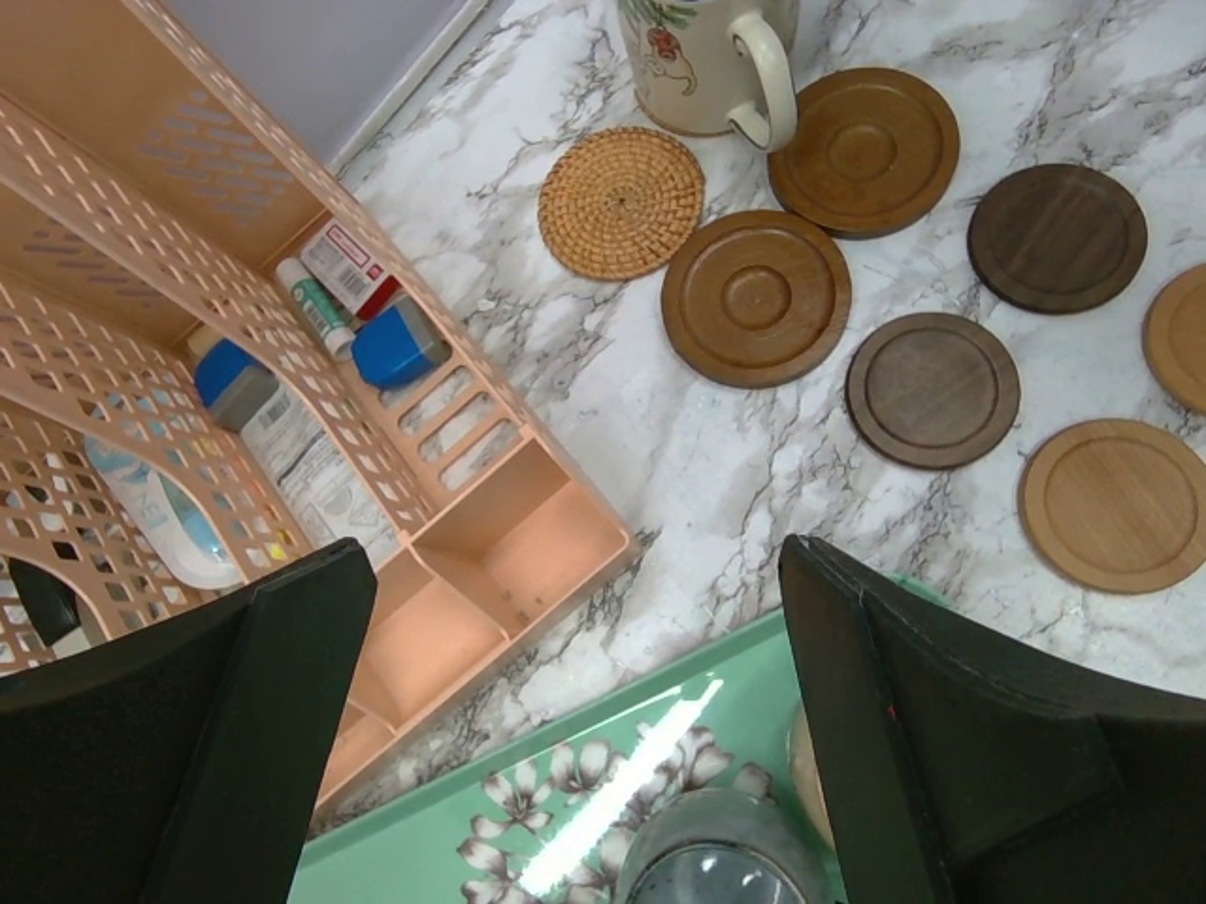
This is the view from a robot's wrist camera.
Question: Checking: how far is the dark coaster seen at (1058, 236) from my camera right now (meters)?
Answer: 0.405 meters.

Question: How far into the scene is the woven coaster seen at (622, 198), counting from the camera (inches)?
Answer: 18.5 inches.

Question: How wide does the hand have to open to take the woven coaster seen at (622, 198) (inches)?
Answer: 4.2 inches.

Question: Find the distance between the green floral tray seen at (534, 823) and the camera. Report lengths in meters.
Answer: 0.400 meters.

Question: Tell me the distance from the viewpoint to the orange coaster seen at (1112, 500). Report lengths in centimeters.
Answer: 37.1 centimeters.

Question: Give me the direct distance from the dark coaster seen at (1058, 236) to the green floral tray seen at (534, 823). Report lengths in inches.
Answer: 17.0 inches.

